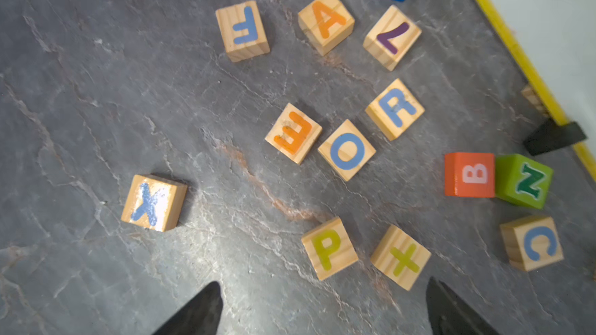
Query: In which direction, left or right, would the block located at <156, 195> travel across the frame if it were brought toward the middle?
Result: Right.
Query: If the gripper was sweeping leftward in the camera view to line up with the block located at <156, 195> and stopped now, which describes its error, stopped short or overshot?
Result: Stopped short.
